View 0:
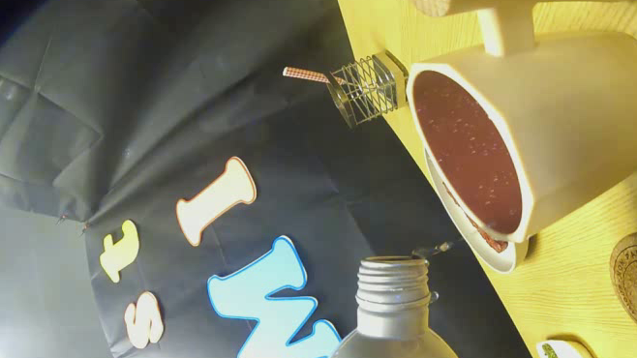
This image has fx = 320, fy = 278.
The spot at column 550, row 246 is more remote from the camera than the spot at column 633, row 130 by 0.163 meters.
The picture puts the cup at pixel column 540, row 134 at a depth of 0.066 meters.
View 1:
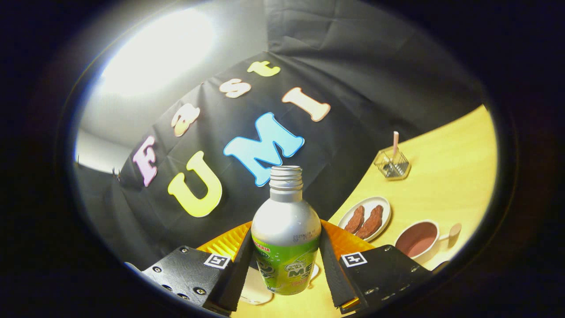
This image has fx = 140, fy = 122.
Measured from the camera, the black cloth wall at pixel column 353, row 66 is 0.710 meters away.
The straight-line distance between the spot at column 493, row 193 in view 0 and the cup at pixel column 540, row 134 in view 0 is 0.060 meters.
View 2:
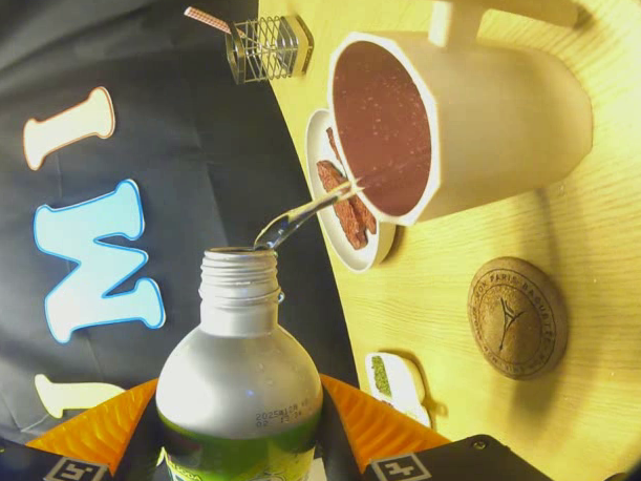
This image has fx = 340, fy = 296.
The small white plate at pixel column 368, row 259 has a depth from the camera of 0.353 meters.
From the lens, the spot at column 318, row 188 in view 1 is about 0.642 meters away.
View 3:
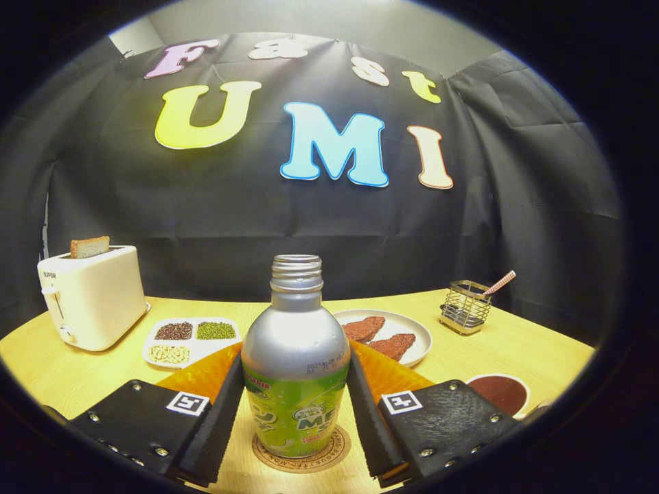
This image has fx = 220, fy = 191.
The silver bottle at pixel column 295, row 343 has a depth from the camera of 0.098 meters.
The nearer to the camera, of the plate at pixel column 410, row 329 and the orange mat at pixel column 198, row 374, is the orange mat.
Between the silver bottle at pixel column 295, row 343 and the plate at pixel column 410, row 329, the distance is 0.355 meters.
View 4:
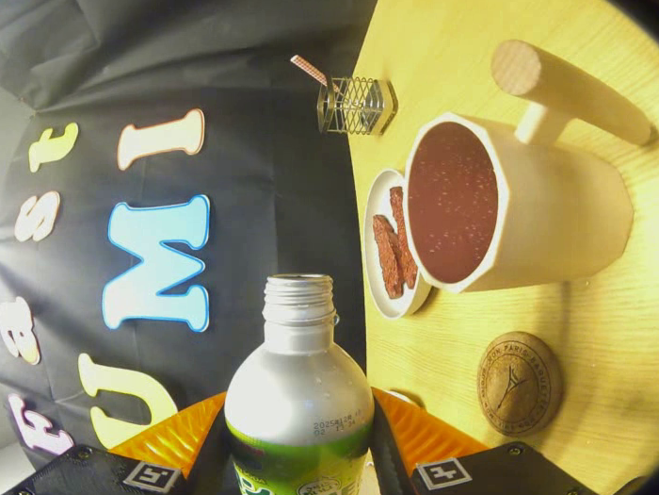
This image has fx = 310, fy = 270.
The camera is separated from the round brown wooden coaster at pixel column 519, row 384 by 0.167 meters.
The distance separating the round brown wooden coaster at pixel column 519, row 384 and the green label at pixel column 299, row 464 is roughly 0.167 meters.
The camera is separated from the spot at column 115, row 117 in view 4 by 0.728 meters.
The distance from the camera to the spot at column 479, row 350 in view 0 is 0.450 meters.
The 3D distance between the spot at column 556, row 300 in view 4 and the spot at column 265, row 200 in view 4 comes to 0.602 meters.
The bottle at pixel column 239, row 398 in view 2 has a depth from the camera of 0.096 meters.
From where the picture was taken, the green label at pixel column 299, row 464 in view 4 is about 0.087 meters away.
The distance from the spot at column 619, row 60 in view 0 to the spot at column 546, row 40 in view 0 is 0.030 meters.
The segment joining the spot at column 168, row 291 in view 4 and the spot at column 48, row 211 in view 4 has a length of 0.557 meters.
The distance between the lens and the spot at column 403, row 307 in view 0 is 0.098 meters.
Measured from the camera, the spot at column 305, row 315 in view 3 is 0.110 meters away.
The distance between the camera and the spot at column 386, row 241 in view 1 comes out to 0.241 meters.
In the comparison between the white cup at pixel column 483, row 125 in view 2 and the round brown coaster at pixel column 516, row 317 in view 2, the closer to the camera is the white cup.
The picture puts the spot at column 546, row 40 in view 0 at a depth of 0.075 meters.
